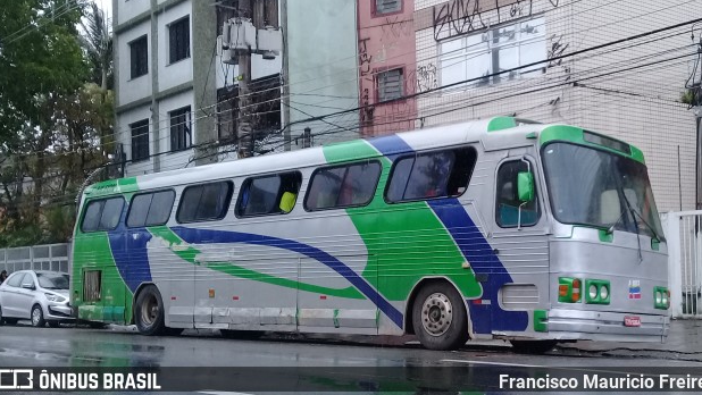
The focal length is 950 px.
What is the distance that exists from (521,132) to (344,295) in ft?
13.9

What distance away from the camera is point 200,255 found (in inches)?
721

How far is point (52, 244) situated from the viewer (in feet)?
121

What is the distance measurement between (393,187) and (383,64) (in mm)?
13169

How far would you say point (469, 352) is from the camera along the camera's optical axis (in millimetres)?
13714

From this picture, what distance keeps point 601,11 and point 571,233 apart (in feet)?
38.3

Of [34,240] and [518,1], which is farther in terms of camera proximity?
[34,240]

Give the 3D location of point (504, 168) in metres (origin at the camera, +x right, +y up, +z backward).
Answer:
(2.14, 0.40, -13.26)

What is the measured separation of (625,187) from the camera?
44.5 feet

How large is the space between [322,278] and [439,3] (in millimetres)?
12088

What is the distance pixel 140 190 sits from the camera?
20.2 m

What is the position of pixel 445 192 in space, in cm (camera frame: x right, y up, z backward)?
(140, 8, -1405)

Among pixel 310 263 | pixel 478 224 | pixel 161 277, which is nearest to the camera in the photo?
pixel 478 224

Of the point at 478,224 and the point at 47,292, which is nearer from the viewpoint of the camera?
the point at 478,224

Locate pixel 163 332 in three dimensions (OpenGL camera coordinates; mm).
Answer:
(-3845, -2753, -19501)

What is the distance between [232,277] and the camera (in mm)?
17688

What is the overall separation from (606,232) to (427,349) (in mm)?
3191

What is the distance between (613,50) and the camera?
72.7 ft

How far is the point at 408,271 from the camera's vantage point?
47.5 feet

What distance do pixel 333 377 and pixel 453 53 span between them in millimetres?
16169

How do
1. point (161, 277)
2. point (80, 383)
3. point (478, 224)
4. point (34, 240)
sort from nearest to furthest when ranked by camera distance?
point (80, 383) < point (478, 224) < point (161, 277) < point (34, 240)

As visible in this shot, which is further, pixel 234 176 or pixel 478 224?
pixel 234 176

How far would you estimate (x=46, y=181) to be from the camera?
133 ft
